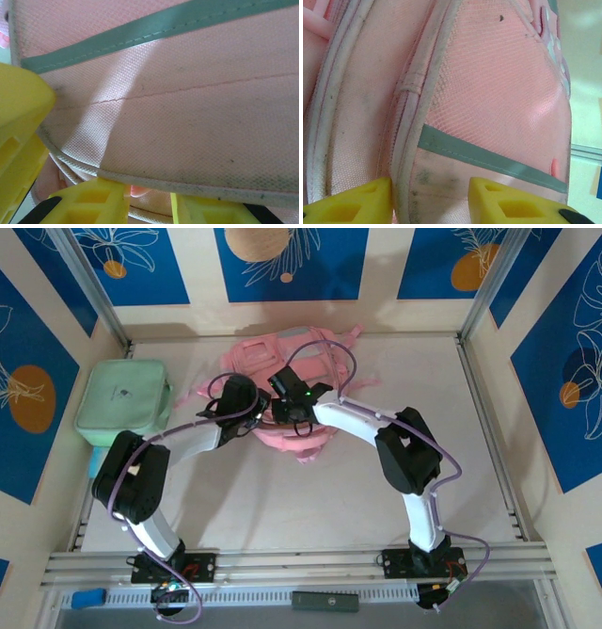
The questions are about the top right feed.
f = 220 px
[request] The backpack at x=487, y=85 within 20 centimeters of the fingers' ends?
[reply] Yes
